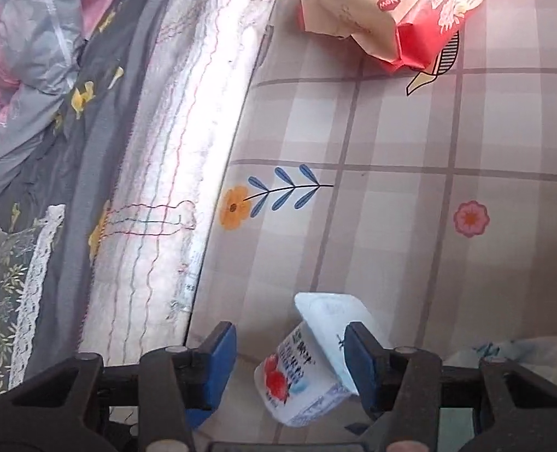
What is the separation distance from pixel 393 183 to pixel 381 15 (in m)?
0.111

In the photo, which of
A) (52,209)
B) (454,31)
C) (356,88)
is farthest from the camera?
(52,209)

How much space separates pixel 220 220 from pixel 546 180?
0.243 meters

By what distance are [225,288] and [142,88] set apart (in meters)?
0.266

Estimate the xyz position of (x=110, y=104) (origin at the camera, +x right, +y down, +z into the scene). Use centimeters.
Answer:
(-21.2, -15.4, 47.0)

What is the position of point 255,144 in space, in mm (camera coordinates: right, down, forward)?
(-19, -67, 331)

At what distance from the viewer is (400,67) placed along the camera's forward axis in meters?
0.274

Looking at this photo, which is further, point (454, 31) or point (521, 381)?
point (454, 31)

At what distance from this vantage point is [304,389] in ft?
0.662

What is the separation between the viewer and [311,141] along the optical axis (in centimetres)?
30.3

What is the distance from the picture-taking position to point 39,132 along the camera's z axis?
725 mm

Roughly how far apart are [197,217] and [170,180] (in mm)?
37

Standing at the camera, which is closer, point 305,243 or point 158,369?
point 158,369

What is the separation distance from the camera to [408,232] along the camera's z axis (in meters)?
0.242

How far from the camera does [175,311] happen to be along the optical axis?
31.3 centimetres

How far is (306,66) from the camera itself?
322 mm

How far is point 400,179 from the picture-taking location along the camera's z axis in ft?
0.833

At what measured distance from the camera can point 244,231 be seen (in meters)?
0.316

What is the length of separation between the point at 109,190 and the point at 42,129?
1.559 ft

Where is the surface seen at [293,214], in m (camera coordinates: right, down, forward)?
(0.011, -0.009, 0.296)

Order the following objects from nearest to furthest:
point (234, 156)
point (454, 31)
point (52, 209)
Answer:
point (454, 31)
point (234, 156)
point (52, 209)

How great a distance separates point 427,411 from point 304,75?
30.2 cm

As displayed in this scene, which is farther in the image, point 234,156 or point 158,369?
point 234,156
